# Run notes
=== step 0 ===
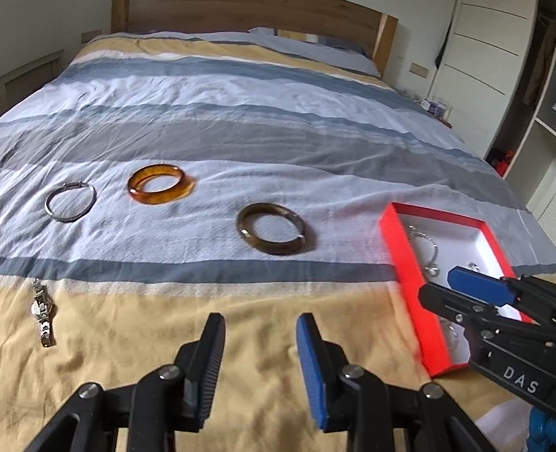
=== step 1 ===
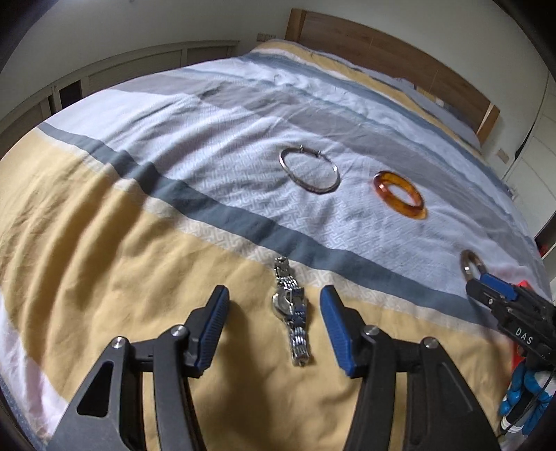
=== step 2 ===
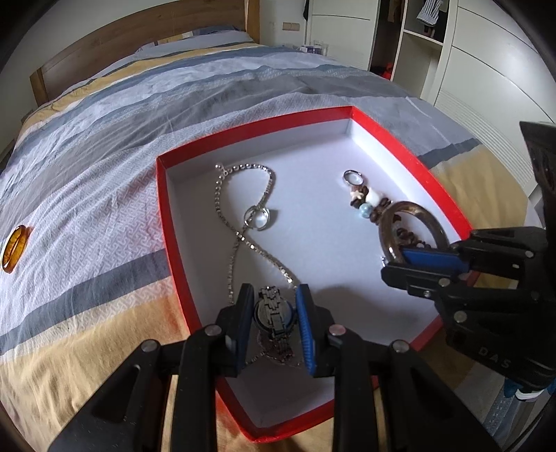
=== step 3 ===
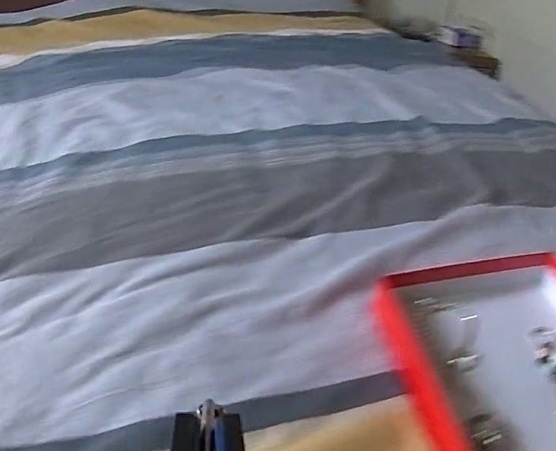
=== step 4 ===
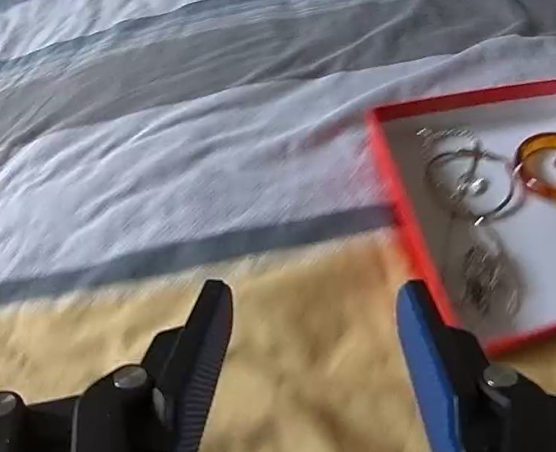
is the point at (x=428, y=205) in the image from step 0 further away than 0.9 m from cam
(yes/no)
no
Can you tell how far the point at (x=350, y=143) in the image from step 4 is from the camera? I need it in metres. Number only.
0.368
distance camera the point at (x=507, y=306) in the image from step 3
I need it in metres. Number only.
0.420
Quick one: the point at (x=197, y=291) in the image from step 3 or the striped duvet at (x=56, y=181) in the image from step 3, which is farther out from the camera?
striped duvet at (x=56, y=181) in the image from step 3
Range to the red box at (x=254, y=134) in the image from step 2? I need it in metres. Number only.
0.179
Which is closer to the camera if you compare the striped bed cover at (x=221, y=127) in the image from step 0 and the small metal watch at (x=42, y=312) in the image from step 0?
small metal watch
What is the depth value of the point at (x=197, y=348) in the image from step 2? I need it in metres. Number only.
0.065
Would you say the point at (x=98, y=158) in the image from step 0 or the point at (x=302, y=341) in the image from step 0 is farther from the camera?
point at (x=98, y=158) in the image from step 0
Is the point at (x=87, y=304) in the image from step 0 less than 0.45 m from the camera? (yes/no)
yes
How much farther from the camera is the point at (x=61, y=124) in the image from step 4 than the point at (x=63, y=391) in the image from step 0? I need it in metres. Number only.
0.319
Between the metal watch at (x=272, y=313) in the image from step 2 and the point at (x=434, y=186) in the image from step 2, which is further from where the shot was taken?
point at (x=434, y=186) in the image from step 2
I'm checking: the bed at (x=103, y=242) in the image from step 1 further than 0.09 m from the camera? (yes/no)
yes
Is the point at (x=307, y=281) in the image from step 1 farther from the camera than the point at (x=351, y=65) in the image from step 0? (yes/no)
no
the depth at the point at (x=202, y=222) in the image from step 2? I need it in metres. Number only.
0.154
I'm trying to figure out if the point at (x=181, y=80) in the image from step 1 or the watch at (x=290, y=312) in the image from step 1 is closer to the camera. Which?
watch at (x=290, y=312) in the image from step 1
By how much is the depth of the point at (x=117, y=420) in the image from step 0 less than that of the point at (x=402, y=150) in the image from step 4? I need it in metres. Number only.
0.297
